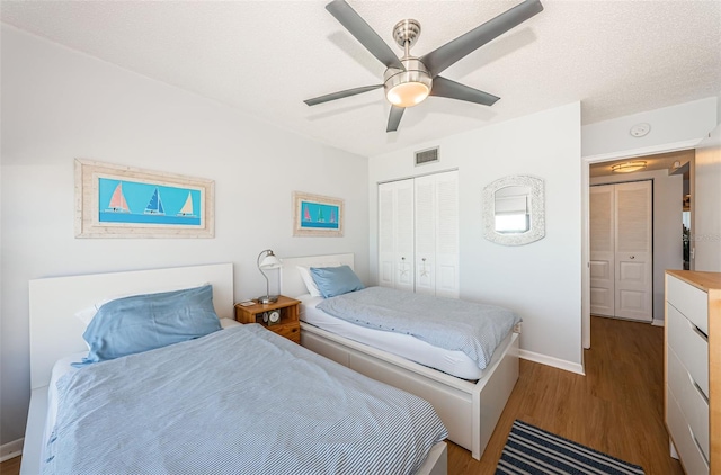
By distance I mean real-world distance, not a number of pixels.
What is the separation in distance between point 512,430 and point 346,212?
9.47 ft

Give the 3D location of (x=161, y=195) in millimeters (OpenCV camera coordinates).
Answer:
(-1597, -339, 2135)

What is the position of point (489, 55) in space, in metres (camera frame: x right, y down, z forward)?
(0.89, -1.26, 1.84)

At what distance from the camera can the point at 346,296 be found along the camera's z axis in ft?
9.19

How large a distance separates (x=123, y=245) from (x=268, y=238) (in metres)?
1.20

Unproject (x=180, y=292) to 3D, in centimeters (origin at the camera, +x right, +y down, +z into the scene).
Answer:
(-135, 41, 200)

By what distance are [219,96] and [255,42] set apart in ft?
2.98

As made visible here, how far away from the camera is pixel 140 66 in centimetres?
198

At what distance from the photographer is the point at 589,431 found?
5.91 feet

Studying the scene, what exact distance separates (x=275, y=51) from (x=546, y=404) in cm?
329

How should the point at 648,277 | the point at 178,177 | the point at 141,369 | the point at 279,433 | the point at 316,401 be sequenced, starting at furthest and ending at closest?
the point at 648,277
the point at 178,177
the point at 141,369
the point at 316,401
the point at 279,433

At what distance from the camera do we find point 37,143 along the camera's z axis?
5.53 feet

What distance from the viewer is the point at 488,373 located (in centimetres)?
178

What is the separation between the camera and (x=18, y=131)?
163cm

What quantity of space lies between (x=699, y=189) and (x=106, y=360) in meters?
4.70

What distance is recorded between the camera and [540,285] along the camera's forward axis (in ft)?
9.04

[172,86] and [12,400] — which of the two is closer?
[12,400]

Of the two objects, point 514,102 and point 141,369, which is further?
point 514,102

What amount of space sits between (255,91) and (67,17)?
1092mm

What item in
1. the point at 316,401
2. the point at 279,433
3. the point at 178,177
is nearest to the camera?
the point at 279,433

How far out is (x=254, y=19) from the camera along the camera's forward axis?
5.02 feet

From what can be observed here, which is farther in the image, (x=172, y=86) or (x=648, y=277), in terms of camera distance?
(x=648, y=277)

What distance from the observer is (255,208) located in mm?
2775
